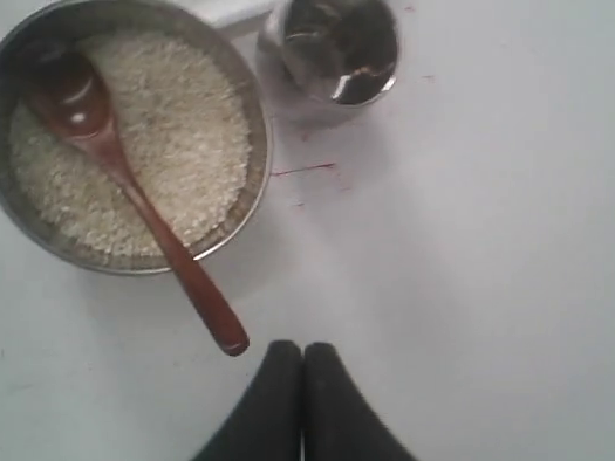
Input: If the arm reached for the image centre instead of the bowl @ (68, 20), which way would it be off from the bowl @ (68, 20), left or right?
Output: right
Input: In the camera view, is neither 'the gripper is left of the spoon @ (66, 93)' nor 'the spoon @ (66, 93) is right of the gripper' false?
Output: no
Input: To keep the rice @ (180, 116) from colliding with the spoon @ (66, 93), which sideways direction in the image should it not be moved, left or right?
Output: left
